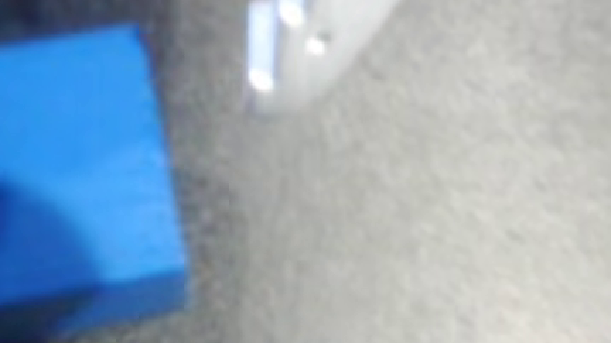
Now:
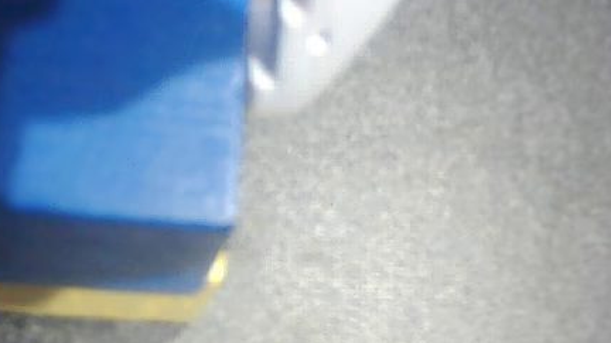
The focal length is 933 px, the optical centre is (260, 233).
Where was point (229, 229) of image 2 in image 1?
moved
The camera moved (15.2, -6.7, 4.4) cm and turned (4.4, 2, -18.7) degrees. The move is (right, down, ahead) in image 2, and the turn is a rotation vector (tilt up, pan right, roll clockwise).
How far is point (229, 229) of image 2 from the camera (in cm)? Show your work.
Same point in image 1: it moved, so can't triangulate
Estimated depth ≈ 7.7 cm
